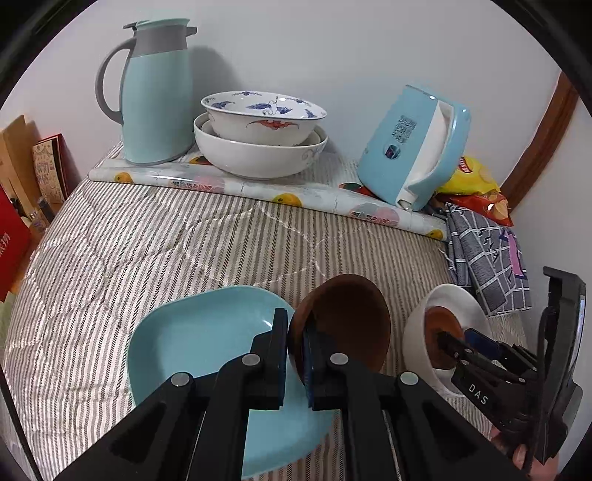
Q: How far off is point <180, 184> from whoever took this picture? Tell me briefly.
A: About 0.266 meters.
Q: Is it more than 0.31 meters from the camera to the brown bowl @ <348, 318>? True or false?
A: False.
Q: dist the brown bowl @ <348, 318> to point <180, 184>? Answer in a sentence.
A: My estimate is 0.263 meters.
Q: How far is the blue plate @ <200, 333> away from point <289, 85>? Answer in a sentence.
A: I'd say 0.405 meters.
Q: Quick one: depth of the blue plate @ <200, 333>? Tell me briefly.
A: 0.171 meters, roughly.
Q: what depth is point <350, 371> at
Tell me briefly.
A: Looks like 0.069 meters.
Q: Say the depth of point <118, 251>. Tell me briefly.
A: Roughly 0.206 meters from the viewpoint.
